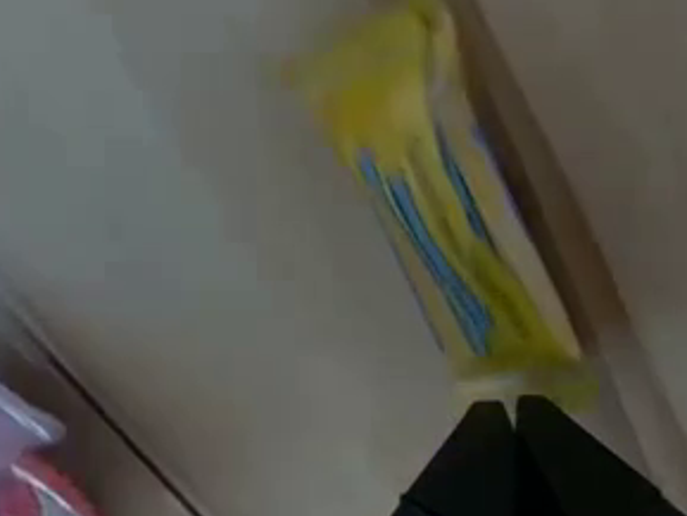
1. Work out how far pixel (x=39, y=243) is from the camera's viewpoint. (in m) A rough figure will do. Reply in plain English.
In camera coordinates, pixel (x=39, y=243) has a depth of 0.13 m.
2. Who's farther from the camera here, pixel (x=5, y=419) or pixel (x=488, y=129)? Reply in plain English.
Between pixel (x=488, y=129) and pixel (x=5, y=419), the one that lies farther from the camera is pixel (x=5, y=419).
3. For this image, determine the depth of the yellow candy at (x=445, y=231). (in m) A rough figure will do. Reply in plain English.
The yellow candy at (x=445, y=231) is at a depth of 0.10 m.
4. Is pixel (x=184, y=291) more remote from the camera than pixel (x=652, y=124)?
Yes.
